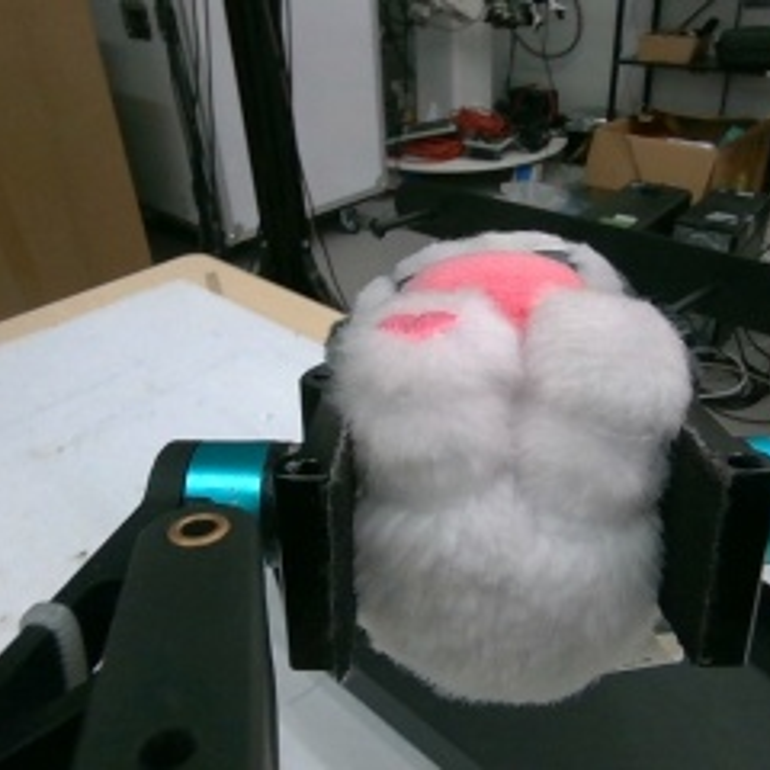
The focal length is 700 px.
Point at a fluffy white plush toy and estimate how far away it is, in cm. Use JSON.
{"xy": [511, 370], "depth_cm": 8.8}
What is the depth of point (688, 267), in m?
0.25
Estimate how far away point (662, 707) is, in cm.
30.7
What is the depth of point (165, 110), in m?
2.17
